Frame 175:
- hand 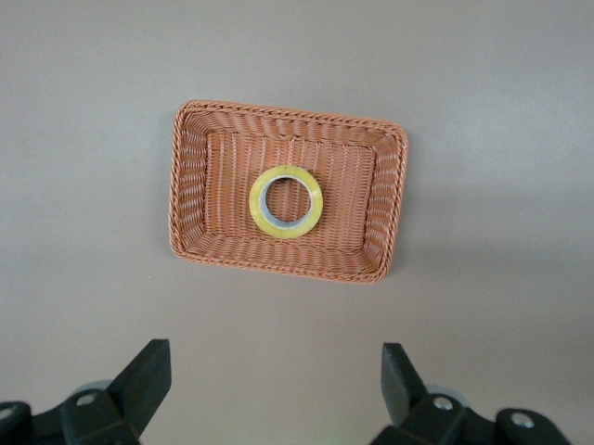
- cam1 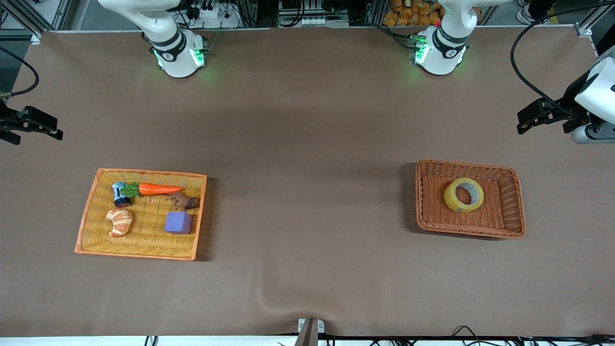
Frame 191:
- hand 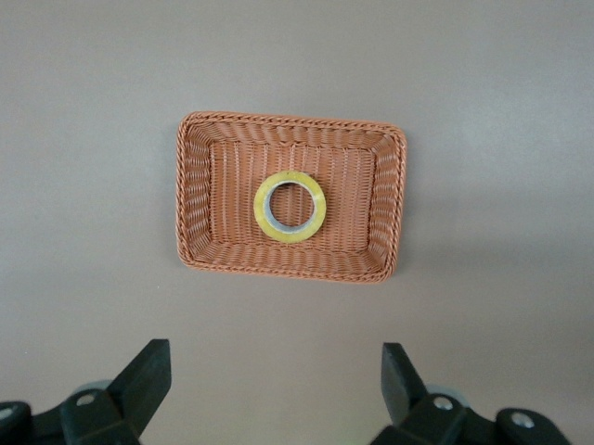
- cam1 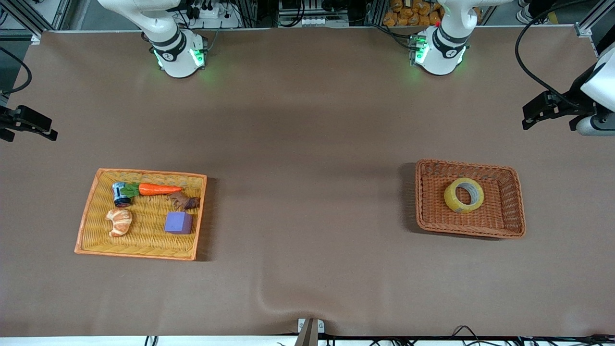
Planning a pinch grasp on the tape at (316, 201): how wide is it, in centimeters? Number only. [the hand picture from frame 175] 11.1
